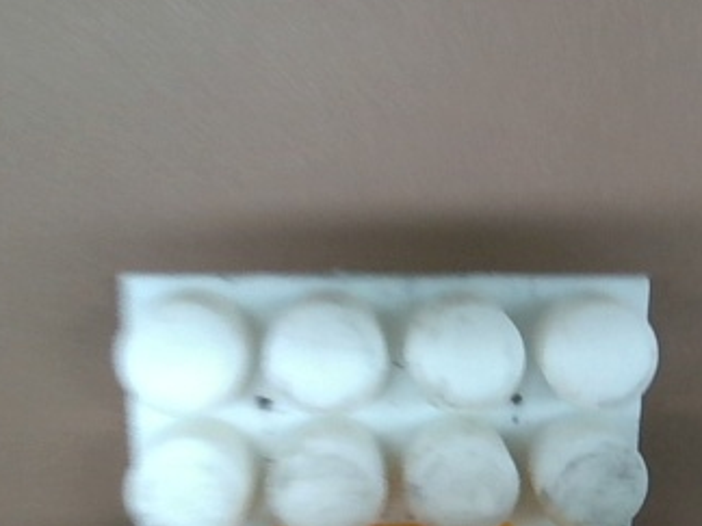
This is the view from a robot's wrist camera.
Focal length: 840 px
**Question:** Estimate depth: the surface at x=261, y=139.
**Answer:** I'd estimate 20.3 centimeters.

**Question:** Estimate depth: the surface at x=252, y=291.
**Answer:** I'd estimate 19.0 centimeters.

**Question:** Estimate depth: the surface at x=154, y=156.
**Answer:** I'd estimate 20.4 centimeters.

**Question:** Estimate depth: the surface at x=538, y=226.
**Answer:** I'd estimate 20.7 centimeters.

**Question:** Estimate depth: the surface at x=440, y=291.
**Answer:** I'd estimate 18.5 centimeters.

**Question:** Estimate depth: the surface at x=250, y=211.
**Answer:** I'd estimate 20.6 centimeters.

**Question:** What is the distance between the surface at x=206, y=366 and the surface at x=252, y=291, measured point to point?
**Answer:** About 2.0 centimeters.

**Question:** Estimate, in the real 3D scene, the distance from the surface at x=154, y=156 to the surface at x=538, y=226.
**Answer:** I get 9.4 centimeters.

